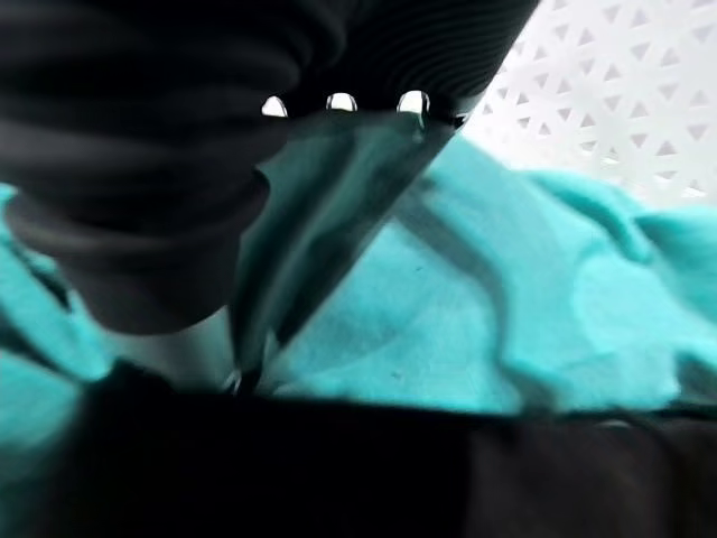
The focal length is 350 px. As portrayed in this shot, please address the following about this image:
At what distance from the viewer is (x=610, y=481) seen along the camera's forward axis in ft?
0.292

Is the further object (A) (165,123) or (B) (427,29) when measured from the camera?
(B) (427,29)

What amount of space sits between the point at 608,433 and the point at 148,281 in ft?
0.383

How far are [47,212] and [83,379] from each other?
5.1 cm

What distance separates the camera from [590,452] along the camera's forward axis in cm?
9.2

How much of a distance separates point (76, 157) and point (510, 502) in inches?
4.34

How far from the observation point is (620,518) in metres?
0.085

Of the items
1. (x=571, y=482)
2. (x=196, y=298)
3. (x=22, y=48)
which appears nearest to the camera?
(x=22, y=48)

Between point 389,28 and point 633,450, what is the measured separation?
120mm

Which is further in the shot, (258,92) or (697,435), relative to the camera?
(697,435)

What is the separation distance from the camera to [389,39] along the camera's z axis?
0.264 ft

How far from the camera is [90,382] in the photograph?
82 millimetres

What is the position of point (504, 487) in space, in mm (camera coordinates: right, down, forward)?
(40, 49, 87)

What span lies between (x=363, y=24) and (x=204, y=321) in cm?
7.3

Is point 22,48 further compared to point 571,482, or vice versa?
point 571,482

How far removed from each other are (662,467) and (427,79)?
113 millimetres

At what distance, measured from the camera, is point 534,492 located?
8.8 cm

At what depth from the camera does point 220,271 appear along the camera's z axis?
0.217 feet

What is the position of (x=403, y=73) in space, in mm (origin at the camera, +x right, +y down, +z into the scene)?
(15, -52, 87)

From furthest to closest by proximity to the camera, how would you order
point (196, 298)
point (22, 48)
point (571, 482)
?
point (571, 482) > point (196, 298) > point (22, 48)

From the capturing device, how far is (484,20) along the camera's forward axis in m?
0.075

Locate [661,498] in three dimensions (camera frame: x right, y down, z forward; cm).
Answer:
(7.8, 5.2, 8.5)

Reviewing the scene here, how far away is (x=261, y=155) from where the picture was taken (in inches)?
2.48
